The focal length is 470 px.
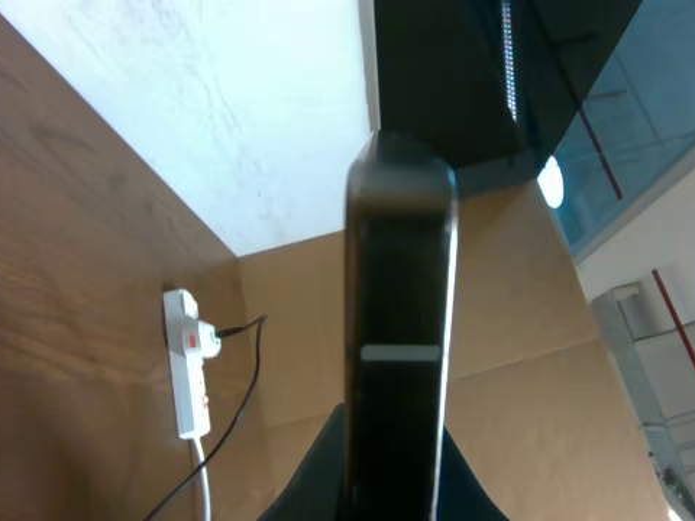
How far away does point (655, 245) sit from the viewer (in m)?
2.145

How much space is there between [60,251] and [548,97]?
828 mm

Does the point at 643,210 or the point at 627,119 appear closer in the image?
the point at 643,210

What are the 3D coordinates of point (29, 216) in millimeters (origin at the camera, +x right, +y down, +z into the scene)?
(-288, -40, 451)

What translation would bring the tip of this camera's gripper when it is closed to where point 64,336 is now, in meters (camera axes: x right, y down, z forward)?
(-0.269, 0.037, 0.363)

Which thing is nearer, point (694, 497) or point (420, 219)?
point (420, 219)

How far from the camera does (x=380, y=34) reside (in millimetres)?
651

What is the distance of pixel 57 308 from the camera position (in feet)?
1.505

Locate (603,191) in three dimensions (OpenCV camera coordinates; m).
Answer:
(1.632, -0.440, 2.869)

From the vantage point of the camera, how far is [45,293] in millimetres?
448

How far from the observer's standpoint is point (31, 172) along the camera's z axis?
0.469 metres

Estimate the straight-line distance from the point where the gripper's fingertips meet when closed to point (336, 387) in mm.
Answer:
1019

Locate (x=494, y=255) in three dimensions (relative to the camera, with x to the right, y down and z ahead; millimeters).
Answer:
(348, -12, 1088)

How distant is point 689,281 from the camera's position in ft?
8.460

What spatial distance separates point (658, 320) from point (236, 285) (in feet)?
9.842

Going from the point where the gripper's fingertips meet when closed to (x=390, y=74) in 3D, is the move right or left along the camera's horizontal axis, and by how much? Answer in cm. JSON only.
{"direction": "right", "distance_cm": 6.0}

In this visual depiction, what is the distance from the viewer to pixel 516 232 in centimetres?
109.6

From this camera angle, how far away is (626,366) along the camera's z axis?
123.03 inches

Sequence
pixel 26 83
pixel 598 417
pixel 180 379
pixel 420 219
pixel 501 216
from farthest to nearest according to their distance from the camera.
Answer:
pixel 501 216 → pixel 598 417 → pixel 180 379 → pixel 26 83 → pixel 420 219

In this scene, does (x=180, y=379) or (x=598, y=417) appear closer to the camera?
(x=180, y=379)

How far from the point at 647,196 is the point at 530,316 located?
1.030 meters

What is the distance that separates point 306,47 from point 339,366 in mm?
713

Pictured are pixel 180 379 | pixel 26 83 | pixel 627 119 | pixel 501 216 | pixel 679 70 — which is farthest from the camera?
pixel 627 119

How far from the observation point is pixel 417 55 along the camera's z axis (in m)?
0.706

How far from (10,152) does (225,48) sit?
0.257m

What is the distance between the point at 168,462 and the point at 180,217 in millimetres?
418

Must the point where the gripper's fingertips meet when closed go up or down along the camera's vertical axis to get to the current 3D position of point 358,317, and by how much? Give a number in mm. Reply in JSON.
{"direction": "up", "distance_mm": 27}
